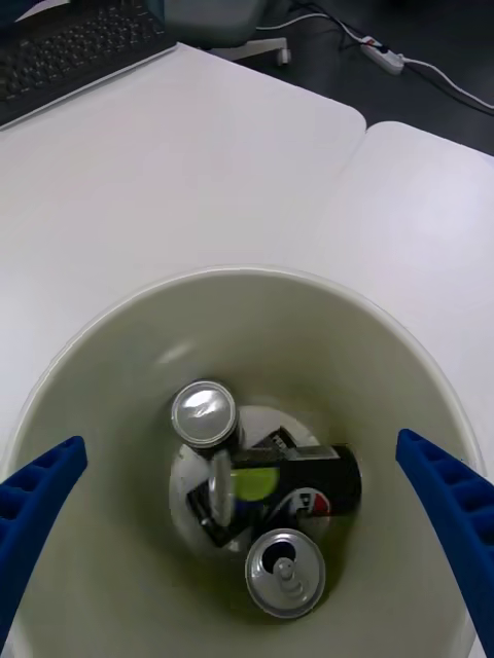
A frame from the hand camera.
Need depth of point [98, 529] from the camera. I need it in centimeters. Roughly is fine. 23 cm from the camera.
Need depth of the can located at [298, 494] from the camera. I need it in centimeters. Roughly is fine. 27 cm from the camera.
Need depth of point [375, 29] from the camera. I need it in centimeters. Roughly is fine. 204 cm from the camera.
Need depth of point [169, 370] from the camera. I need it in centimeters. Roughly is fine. 28 cm from the camera.
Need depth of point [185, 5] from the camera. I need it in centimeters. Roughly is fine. 157 cm from the camera.
